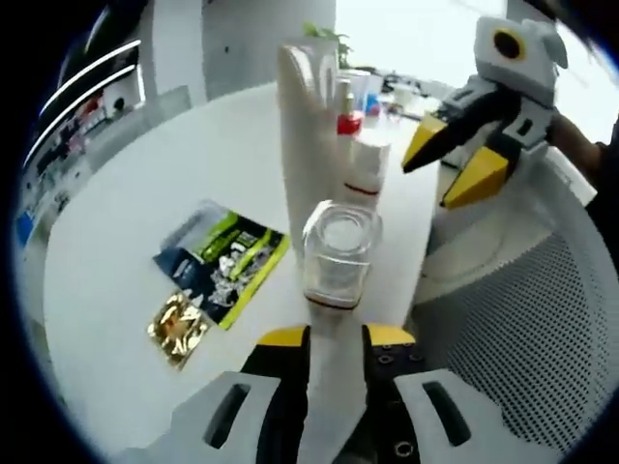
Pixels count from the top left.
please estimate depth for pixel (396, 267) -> 20.8 cm
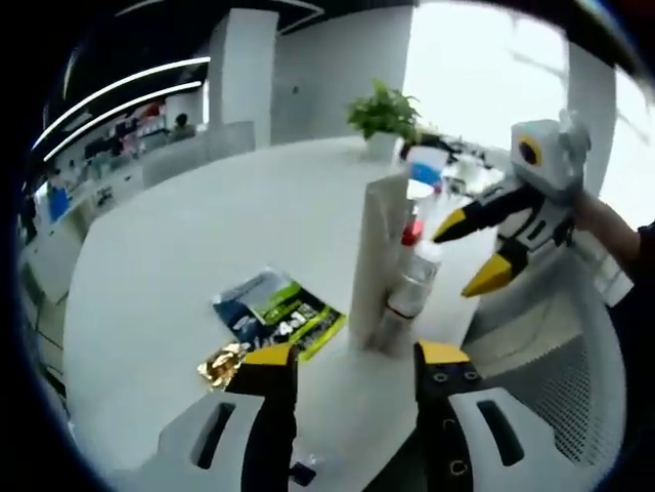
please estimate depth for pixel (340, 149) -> 106.3 cm
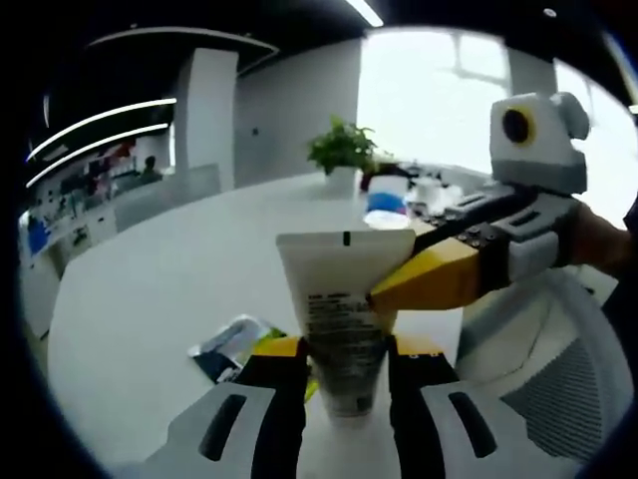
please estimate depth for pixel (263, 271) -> 38.6 cm
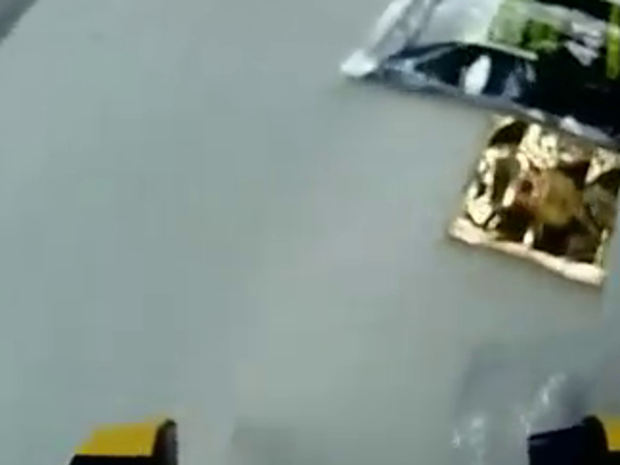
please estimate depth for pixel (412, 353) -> 13.3 cm
